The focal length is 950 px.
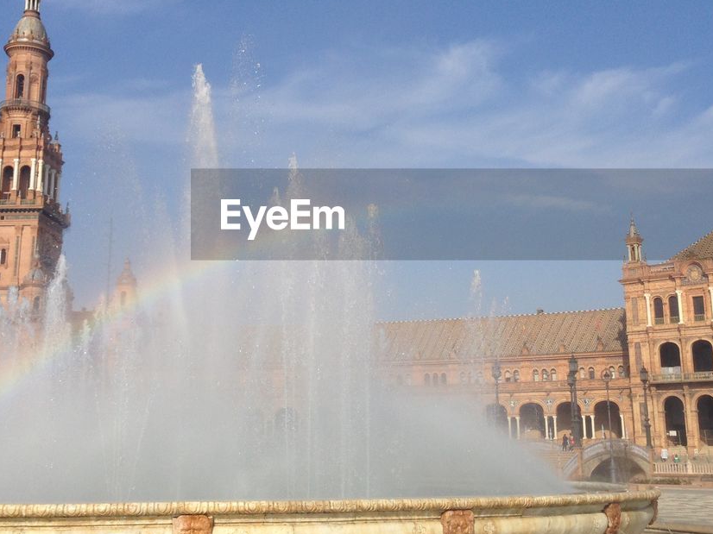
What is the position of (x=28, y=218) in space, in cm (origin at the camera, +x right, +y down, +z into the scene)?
(-2555, -377, 7384)

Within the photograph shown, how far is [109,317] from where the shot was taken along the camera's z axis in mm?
39615

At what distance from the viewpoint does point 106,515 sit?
7.42m

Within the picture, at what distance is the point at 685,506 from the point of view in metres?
24.3

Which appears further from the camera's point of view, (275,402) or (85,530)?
(275,402)

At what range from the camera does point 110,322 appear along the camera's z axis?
4208cm

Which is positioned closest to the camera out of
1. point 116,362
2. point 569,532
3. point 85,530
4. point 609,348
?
point 85,530

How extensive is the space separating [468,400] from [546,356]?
941 cm

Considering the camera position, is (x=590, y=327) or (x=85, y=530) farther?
(x=590, y=327)

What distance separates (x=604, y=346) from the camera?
69619 millimetres

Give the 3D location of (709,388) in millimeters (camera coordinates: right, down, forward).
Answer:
(21401, 7342, 58066)

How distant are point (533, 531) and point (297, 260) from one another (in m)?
10.8

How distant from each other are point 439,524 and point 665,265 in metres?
57.1

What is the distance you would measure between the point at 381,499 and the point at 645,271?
5783 cm

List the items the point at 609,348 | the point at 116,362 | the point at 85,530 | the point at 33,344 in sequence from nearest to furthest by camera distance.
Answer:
the point at 85,530 < the point at 116,362 < the point at 33,344 < the point at 609,348

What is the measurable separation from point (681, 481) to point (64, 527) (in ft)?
113

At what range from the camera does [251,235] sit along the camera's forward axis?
838 inches

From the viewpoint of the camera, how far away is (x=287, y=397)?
1741 cm

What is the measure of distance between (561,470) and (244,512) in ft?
110

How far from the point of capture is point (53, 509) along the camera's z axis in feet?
24.3

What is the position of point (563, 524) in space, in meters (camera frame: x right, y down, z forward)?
(1.90, 2.36, 8.90)

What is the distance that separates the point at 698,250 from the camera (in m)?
65.2
